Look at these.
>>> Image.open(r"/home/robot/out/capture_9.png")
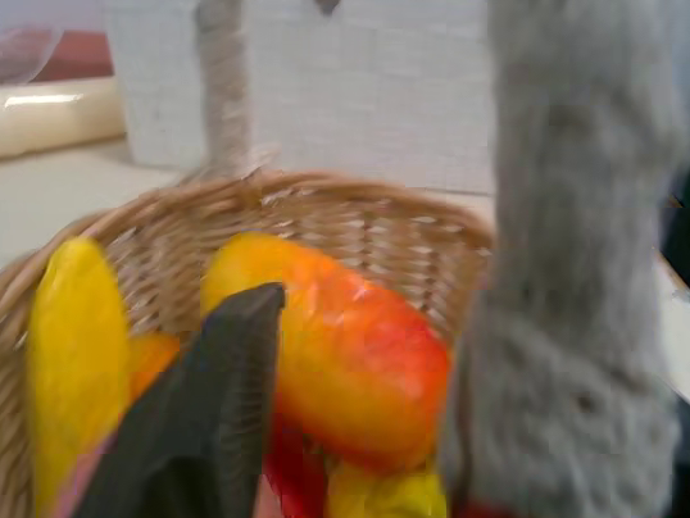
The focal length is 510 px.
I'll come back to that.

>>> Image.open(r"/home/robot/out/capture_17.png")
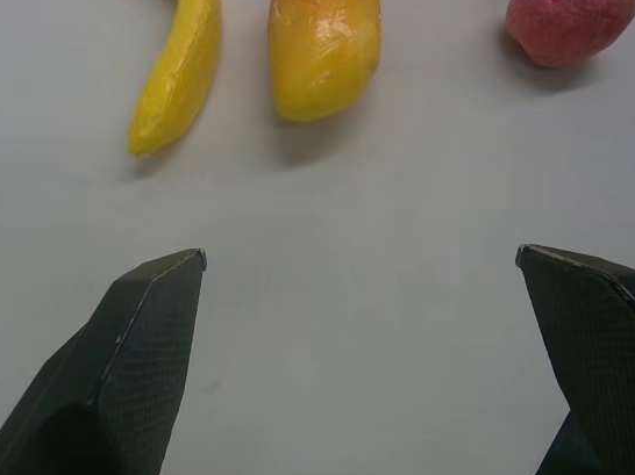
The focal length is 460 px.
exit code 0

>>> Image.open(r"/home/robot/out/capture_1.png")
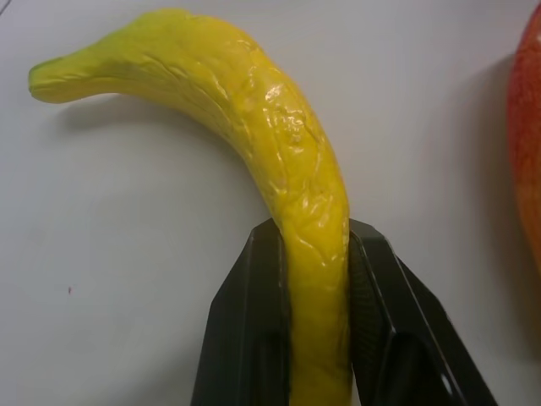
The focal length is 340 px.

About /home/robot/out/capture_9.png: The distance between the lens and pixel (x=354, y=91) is thirty-seven centimetres.
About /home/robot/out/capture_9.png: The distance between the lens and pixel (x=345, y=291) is seventeen centimetres.
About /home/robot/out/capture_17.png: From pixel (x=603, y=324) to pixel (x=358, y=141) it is sixteen centimetres.
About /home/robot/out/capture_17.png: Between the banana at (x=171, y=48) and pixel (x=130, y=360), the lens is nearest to pixel (x=130, y=360).
